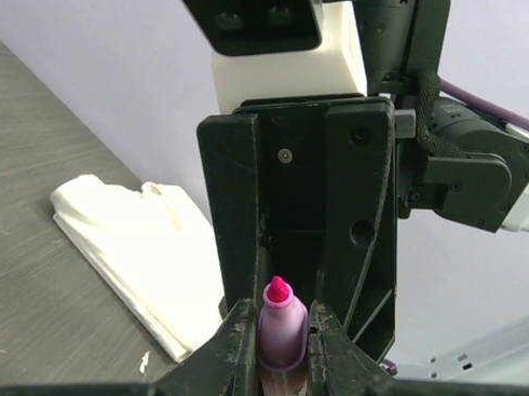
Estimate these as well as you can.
est. length of the pink-purple pen cap (inches): 0.9
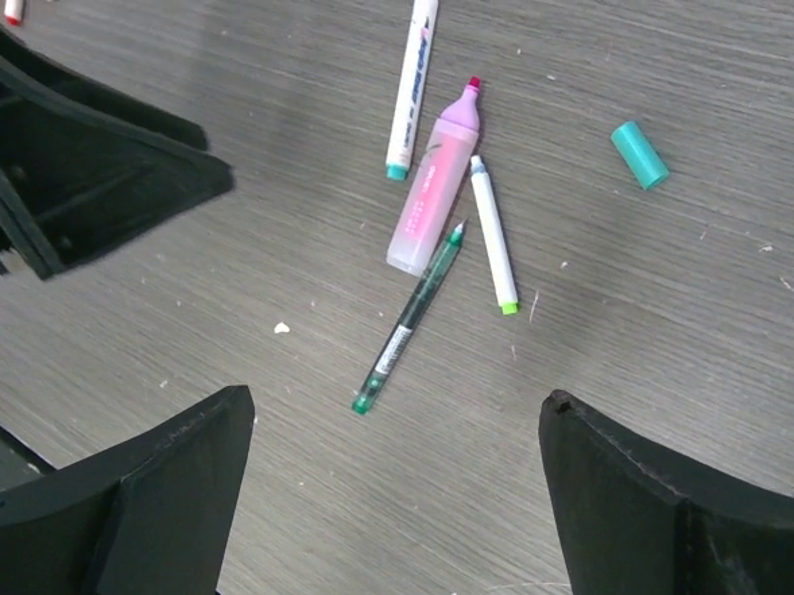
est. length of the pink pen near (450,145) (inches): 4.0
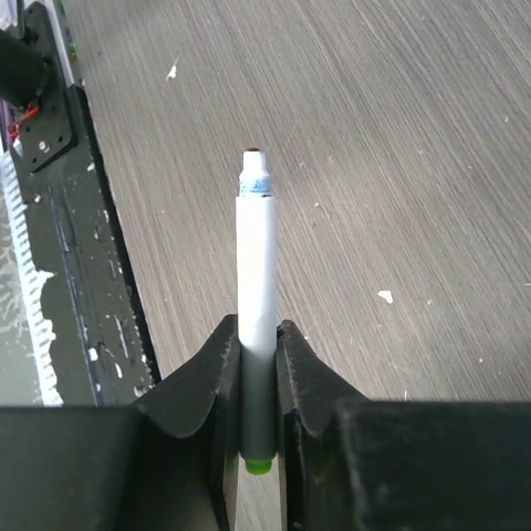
est. length of the white pen near (257,293) (inches): 3.0
